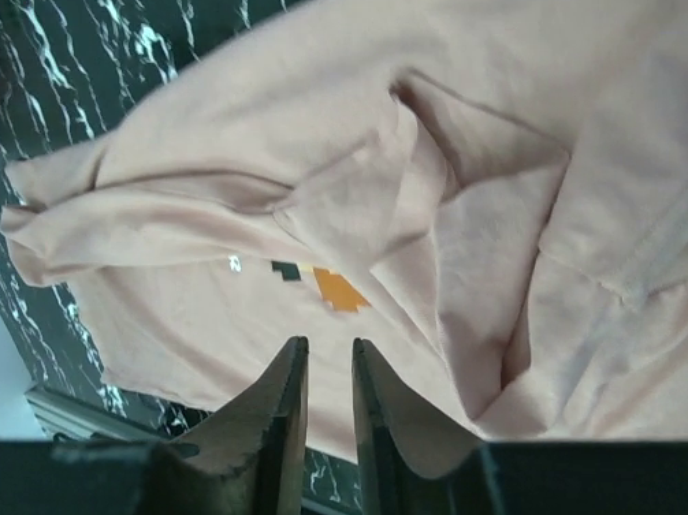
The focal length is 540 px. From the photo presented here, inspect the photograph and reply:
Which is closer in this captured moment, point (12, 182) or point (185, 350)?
point (185, 350)

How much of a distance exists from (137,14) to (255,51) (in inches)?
4.27

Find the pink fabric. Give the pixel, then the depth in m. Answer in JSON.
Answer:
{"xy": [506, 152], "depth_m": 0.240}

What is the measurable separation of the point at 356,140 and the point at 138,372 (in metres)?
0.40

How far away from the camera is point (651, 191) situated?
0.18 meters

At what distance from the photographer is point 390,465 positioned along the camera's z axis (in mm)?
86

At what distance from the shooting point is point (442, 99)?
24.3 cm

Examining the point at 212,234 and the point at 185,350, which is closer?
the point at 212,234

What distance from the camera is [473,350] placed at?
0.730ft

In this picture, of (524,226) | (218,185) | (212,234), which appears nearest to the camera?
(524,226)

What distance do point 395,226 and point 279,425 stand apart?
18.2 centimetres

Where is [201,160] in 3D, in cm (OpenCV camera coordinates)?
(-9.4, -6.4, 35.4)

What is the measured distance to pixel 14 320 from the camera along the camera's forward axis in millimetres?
737

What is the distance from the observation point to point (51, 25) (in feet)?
1.35

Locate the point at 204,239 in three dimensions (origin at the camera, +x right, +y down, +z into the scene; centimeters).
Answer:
(-9.8, -1.2, 37.5)

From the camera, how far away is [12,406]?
84.5cm

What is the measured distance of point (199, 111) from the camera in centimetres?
32.9
